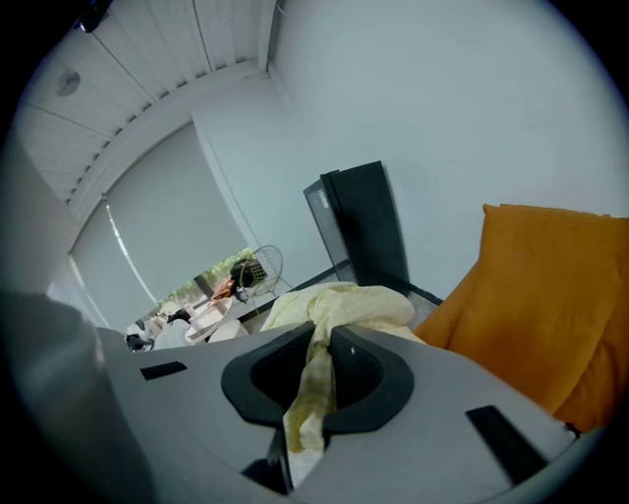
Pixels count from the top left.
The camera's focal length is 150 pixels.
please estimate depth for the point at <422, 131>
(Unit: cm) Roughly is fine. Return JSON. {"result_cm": 47}
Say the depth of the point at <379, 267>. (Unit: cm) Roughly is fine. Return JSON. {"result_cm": 89}
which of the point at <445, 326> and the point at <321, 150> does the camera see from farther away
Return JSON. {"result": "point at <321, 150>"}
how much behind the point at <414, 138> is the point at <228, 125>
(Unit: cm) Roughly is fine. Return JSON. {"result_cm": 65}
